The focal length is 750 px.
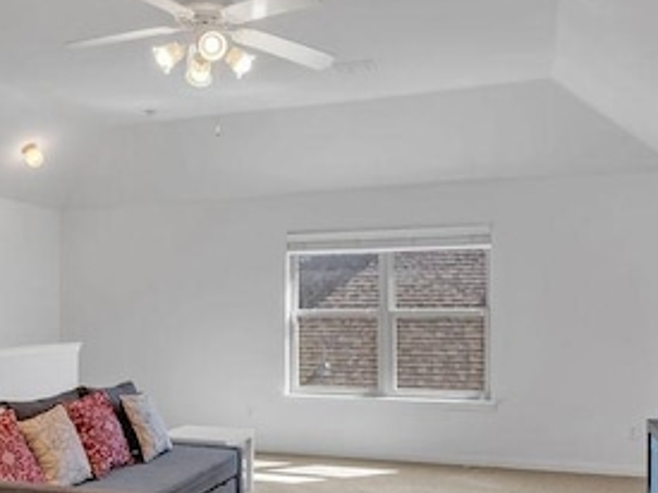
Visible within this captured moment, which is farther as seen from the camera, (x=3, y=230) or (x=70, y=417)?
(x=3, y=230)

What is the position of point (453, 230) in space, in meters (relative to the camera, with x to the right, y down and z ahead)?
(0.97, -0.10, 6.25)

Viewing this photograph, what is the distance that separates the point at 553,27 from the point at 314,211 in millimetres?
2847

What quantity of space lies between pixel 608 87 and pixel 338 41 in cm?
167

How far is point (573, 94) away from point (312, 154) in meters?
1.90

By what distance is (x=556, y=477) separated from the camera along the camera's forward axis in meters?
5.70

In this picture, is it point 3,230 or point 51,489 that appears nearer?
point 51,489

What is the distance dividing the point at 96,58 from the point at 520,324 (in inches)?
147

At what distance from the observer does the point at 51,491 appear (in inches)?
100

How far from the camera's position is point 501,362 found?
20.0ft

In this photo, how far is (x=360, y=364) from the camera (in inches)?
256

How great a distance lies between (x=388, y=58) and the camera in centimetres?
450

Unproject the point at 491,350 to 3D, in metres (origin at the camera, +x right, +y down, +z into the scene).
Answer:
(1.27, 0.85, 6.13)

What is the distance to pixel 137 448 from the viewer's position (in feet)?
13.0

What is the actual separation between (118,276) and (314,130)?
8.12 ft

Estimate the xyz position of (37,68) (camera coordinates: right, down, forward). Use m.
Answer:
(-1.73, -1.04, 4.41)

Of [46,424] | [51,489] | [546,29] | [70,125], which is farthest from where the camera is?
[70,125]

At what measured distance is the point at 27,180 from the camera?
6.02 metres

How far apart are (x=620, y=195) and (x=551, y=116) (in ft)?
3.22

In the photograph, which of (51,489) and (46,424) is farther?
(46,424)

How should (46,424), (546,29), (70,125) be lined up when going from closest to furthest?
(46,424) → (546,29) → (70,125)

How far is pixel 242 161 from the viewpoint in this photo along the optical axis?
6188mm

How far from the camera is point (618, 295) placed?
5902 mm
